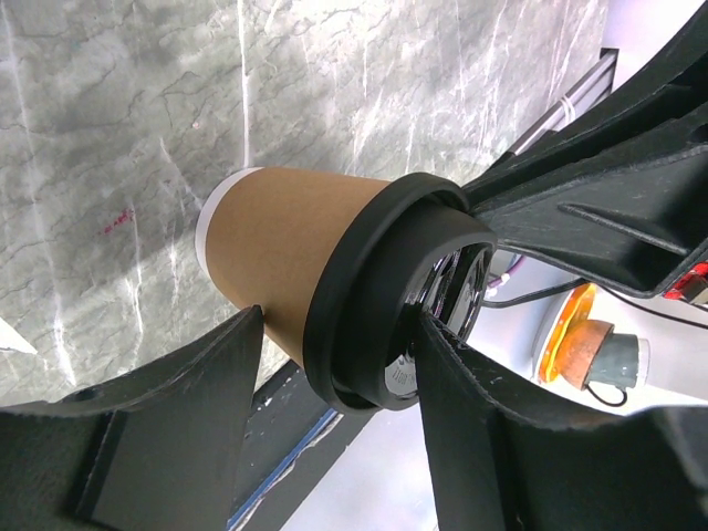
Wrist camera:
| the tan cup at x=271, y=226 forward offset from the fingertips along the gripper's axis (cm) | 2.3 |
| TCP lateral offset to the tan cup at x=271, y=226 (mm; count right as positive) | -22 |
